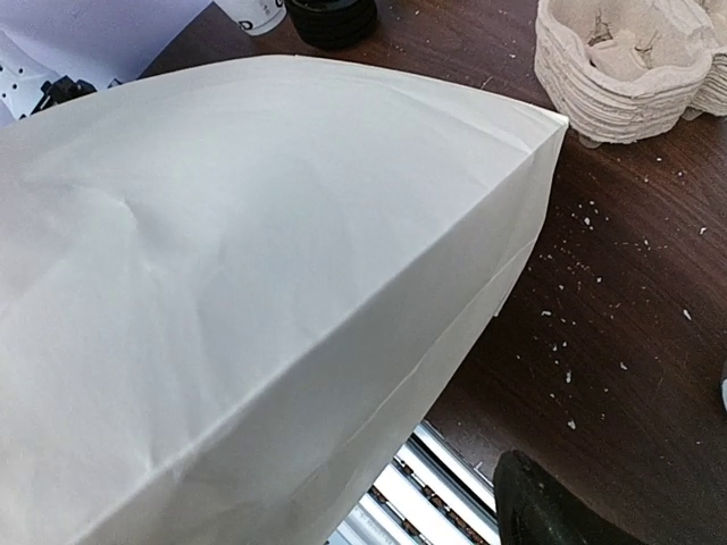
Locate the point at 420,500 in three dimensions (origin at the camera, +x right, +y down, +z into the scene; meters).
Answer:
(0.036, 0.161, 0.235)

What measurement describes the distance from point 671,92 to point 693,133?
12.8 cm

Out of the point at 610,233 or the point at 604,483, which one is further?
the point at 610,233

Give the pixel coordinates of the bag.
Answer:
[261, 261]

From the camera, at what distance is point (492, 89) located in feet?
0.978

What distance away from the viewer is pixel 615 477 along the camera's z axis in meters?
0.201

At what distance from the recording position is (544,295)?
247 mm

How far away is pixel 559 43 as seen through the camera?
7.19 inches

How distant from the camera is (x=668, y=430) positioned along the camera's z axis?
19.6 centimetres

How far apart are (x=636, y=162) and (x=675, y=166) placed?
1.45 inches

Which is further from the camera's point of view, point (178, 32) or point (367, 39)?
point (178, 32)

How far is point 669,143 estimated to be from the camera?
239mm

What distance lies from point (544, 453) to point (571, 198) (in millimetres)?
184

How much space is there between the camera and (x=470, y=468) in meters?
0.233

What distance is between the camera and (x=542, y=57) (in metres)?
0.219

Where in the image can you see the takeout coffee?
(252,11)

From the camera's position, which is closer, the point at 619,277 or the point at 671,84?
the point at 671,84

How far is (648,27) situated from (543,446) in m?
0.298

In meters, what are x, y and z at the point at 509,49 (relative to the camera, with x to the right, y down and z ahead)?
(0.131, -0.206, 0.304)
